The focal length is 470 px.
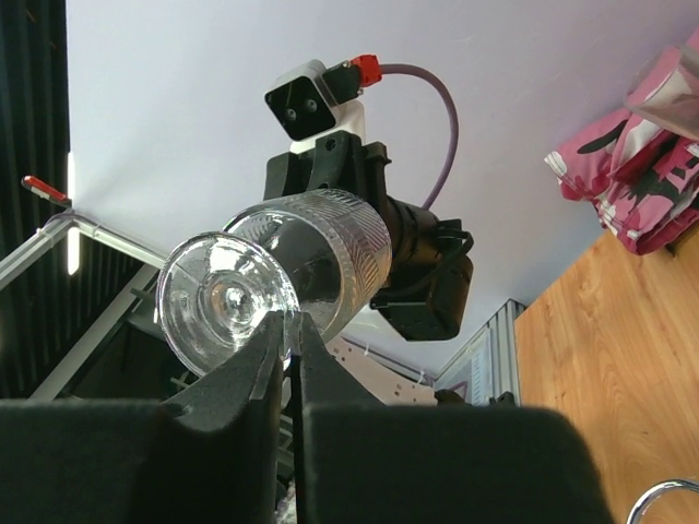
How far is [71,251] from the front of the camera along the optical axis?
11.451 feet

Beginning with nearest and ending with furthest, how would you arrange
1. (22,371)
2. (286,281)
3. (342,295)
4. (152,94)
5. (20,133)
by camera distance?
1. (286,281)
2. (342,295)
3. (152,94)
4. (20,133)
5. (22,371)

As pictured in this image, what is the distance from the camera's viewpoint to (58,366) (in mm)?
3999

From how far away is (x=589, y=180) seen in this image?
681mm

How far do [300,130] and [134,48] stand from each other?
1.999ft

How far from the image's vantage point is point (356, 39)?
0.690 metres

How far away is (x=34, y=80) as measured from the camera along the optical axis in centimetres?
228.2

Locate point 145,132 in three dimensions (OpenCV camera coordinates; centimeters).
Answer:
(-38.7, -24.6, 85.7)

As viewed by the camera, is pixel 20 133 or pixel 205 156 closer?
pixel 205 156

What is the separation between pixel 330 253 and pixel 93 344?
4.834 meters

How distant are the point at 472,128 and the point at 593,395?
411 mm

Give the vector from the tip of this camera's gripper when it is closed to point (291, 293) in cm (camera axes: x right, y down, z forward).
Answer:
(-0.1, -0.8, 1.2)

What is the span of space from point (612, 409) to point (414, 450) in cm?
63.2

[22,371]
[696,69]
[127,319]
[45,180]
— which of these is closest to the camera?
[696,69]

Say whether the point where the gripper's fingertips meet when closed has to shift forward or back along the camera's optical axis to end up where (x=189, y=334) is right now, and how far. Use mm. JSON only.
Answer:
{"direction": "forward", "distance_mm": 21}

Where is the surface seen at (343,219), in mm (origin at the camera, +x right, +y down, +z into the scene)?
(-3, -18, 204)

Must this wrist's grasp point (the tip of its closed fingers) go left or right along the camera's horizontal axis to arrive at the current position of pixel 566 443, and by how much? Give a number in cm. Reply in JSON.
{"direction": "right", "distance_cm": 3.4}

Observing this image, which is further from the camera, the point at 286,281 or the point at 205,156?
the point at 205,156

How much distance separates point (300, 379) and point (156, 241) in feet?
3.395

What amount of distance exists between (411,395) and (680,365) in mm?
304

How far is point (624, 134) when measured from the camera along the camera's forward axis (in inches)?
24.67

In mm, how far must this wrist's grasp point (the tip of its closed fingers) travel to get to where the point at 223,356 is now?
36

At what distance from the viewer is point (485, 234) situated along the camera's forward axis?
0.854 m

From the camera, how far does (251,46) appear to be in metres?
0.723

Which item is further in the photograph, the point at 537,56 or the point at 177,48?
the point at 177,48

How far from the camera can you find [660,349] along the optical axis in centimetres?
54.2

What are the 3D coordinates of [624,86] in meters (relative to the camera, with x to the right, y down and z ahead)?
(0.373, -0.239, 0.668)
